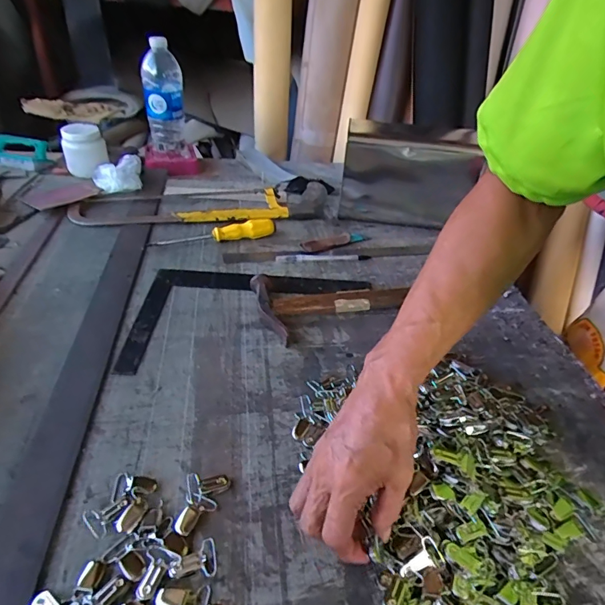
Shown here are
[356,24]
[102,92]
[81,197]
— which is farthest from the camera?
[102,92]

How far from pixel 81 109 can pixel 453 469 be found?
0.989 metres

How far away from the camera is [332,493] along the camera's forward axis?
31.5 cm

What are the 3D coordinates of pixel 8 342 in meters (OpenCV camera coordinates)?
(-0.336, 0.045, 0.499)

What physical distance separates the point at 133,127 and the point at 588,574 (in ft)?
6.046

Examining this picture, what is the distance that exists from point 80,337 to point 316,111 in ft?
4.064

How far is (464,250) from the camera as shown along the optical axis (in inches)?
14.64

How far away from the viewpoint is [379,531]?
33.3 centimetres

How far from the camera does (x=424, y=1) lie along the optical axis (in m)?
1.362

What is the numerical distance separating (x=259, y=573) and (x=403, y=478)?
13.0cm

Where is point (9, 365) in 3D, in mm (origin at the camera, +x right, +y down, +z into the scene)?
(-317, 68, 474)

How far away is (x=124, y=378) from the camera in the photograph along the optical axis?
47.3cm

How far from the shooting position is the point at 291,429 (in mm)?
433

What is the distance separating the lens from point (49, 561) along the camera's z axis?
328 millimetres

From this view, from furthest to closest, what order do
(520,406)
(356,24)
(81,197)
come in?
1. (356,24)
2. (81,197)
3. (520,406)

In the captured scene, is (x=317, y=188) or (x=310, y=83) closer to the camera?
(x=317, y=188)

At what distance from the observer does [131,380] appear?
1.552 ft

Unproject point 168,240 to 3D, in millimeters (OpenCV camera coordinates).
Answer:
(-215, -100, 699)

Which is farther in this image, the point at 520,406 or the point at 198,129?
the point at 198,129

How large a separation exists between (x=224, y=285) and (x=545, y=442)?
440 millimetres

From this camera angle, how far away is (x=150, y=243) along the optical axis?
69.3 centimetres

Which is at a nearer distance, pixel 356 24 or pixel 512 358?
pixel 512 358

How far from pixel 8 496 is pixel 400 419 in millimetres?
328
